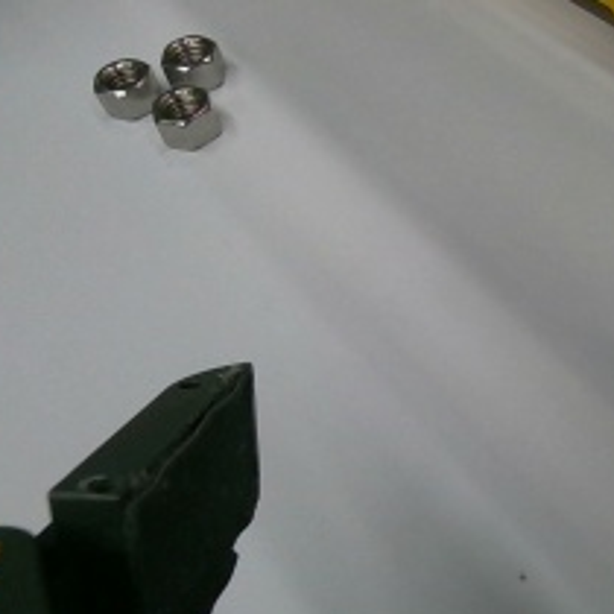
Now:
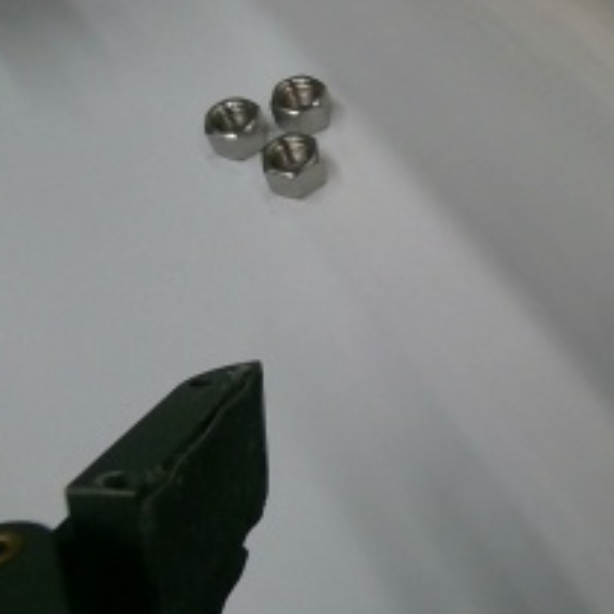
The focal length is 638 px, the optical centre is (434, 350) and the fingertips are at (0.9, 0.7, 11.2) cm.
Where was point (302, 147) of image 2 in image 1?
[194, 99]
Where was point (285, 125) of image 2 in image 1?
[177, 81]
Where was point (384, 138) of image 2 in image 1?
[278, 89]
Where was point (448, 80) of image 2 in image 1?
[340, 35]
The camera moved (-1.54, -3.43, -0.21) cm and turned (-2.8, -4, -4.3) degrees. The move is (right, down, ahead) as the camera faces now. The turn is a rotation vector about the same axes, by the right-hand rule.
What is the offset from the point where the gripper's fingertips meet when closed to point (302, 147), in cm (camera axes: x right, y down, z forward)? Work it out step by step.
In image 1: (194, 99)
Lens distortion: small
Corrected for the turn = (194, 99) rotated by (2.8, 4, 4.3) degrees = (260, 53)
Parallax in y = 53 - 147 = -94 px
Pixels from centre = 53 - 350 = -297 px
Depth = (focal length * move down - pixels from centre * move ahead) / parallax = (638 * (-3.43) - (-297) * (-0.21)) / (-94) = (-2188.34 - 62.37) / (-94) = -2250.71 / (-94) = 23.9 cm
Right of the camera = (x - centre x) * depth / focal length = (302 - 434) * 23.9 / 638 = -4.9 cm
Down from the camera = (y - centre y) * depth / focal length = (147 - 350) * 23.9 / 638 = -7.6 cm
Offset = (right, down, depth) - fingertips = (-4.9, -7.6, 23.9) - (0.9, 0.7, 11.2) = (-5.8, -8.3, 12.7) cm
If I closed now, would that point be between the fingertips? no
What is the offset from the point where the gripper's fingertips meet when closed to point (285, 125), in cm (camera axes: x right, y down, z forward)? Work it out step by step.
In image 1: (177, 81)
Lens distortion: small
Corrected for the turn = (177, 81) rotated by (2.8, 4, 4.3) degrees = (244, 34)
Parallax in y = 34 - 125 = -91 px
Pixels from centre = 34 - 350 = -316 px
Depth = (focal length * move down - pixels from centre * move ahead) / parallax = (638 * (-3.43) - (-316) * (-0.21)) / (-91) = (-2188.34 - 66.36) / (-91) = -2254.7 / (-91) = 24.8 cm
Right of the camera = (x - centre x) * depth / focal length = (285 - 434) * 24.8 / 638 = -5.8 cm
Down from the camera = (y - centre y) * depth / focal length = (125 - 350) * 24.8 / 638 = -8.7 cm
Offset = (right, down, depth) - fingertips = (-5.8, -8.7, 24.8) - (0.9, 0.7, 11.2) = (-6.7, -9.4, 13.6) cm
If I closed now, would that point be between the fingertips? no
